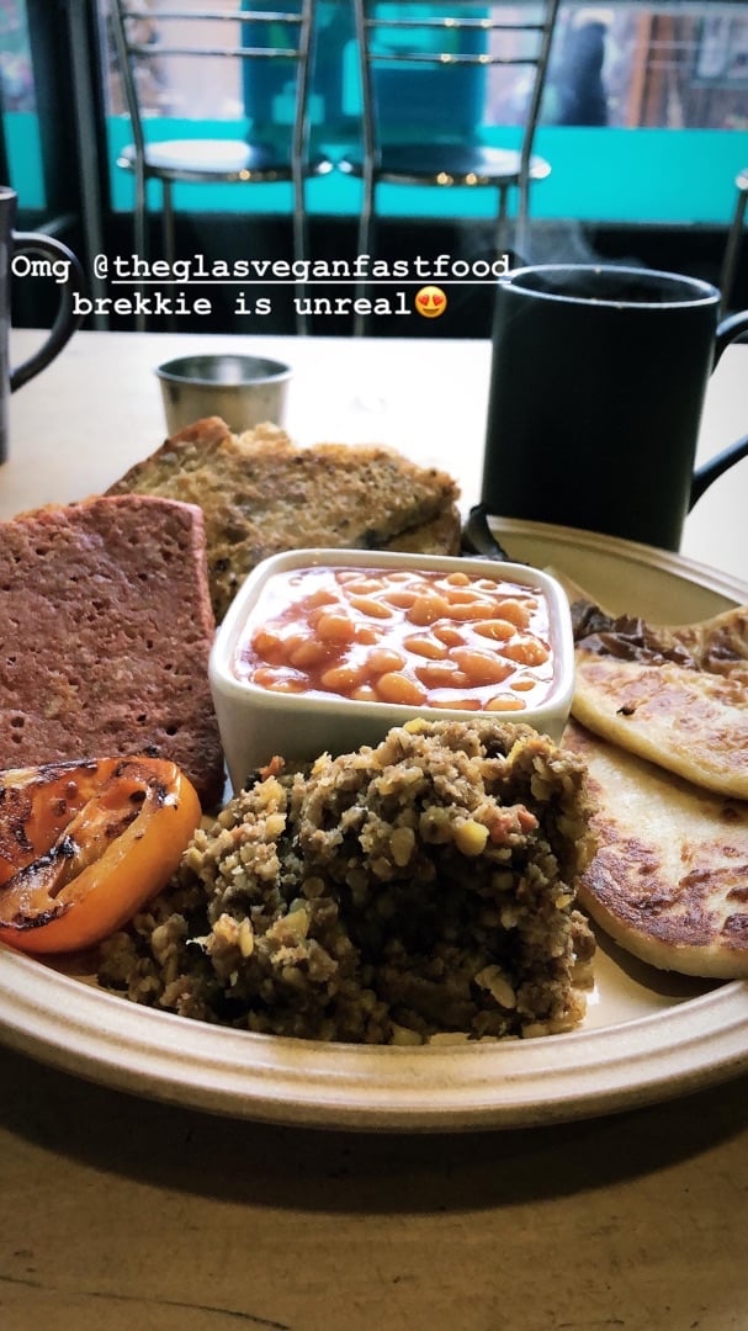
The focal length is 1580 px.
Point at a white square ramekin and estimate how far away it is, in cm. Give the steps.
Pixel: (345, 716)
Endpoints: (215, 703), (568, 622)
Apparent size = √((568 - 215)² + (703 - 622)²) = 362 px
Actual size ≈ 8.4 cm
Distance = focal length · actual size / apparent size = 1580 · 8.4 / 362 = 36.7 cm
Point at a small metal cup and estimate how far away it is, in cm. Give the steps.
Pixel: (223, 390)
Endpoints: (162, 390), (286, 388)
Apparent size = √((286 - 162)² + (390 - 388)²) = 124 px
Actual size ≈ 4.5 cm
Distance = focal length · actual size / apparent size = 1580 · 4.5 / 124 = 57.3 cm
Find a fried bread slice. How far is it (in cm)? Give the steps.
Pixel: (295, 497)
Endpoints: (111, 486), (457, 513)
Apparent size = √((457 - 111)² + (513 - 486)²) = 347 px
Actual size ≈ 10.6 cm
Distance = focal length · actual size / apparent size = 1580 · 10.6 / 347 = 48.3 cm
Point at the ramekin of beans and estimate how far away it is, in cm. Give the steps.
Pixel: (383, 651)
Endpoints: (211, 672), (569, 627)
Apparent size = √((569 - 211)² + (672 - 627)²) = 361 px
Actual size ≈ 8.8 cm
Distance = focal length · actual size / apparent size = 1580 · 8.8 / 361 = 38.5 cm
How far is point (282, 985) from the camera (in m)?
0.309
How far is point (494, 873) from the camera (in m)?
0.311
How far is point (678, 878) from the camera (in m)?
0.347
